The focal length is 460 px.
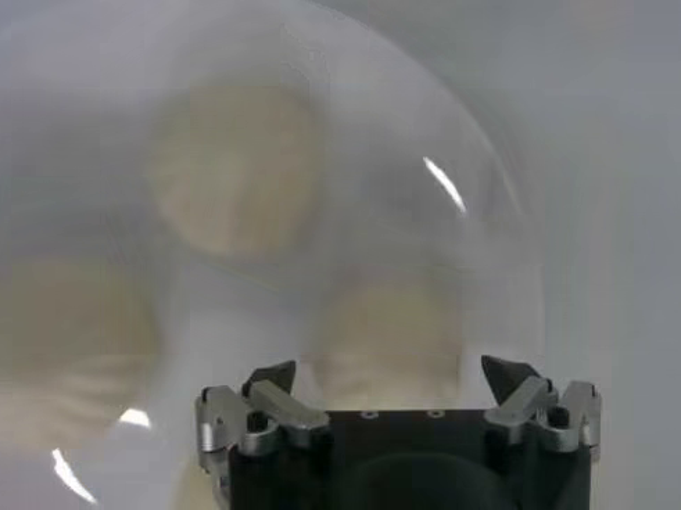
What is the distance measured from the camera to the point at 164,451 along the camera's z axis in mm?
218

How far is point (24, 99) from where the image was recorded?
0.673ft

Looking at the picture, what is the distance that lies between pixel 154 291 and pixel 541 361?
8.52 inches

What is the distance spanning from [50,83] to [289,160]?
10.7cm

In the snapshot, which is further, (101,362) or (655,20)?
(655,20)

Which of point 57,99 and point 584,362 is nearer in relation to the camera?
point 57,99

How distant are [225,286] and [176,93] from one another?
93 millimetres

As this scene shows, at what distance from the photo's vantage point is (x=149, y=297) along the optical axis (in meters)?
0.216

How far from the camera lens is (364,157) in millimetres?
240

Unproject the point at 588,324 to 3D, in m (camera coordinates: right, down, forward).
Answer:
(0.154, 0.043, 0.272)

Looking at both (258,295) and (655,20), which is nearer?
(258,295)

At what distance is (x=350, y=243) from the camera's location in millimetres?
238

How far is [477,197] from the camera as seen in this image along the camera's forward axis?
25.5 cm

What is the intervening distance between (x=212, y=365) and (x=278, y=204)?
0.275 ft

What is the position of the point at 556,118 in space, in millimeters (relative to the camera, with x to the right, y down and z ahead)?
(133, -84, 272)

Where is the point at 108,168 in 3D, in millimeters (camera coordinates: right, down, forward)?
(-104, -39, 213)

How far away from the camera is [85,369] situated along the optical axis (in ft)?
0.690

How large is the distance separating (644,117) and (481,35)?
0.126m

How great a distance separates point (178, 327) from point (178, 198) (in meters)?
0.060

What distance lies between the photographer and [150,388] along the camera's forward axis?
216 mm

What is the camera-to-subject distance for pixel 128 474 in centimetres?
21.5
